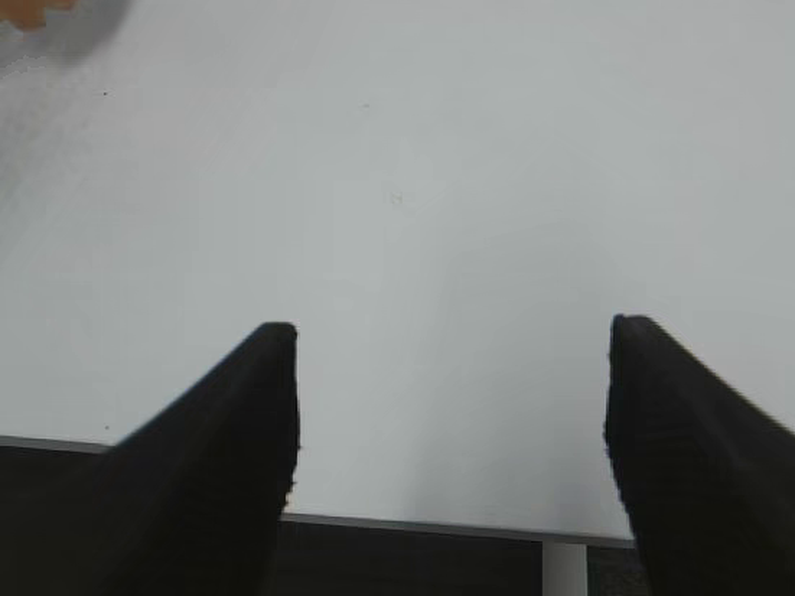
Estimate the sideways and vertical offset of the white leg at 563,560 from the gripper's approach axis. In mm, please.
Right: 52 mm; down: 214 mm
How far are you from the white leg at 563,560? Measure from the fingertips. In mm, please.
About 262 mm
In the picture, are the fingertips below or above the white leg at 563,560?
Above
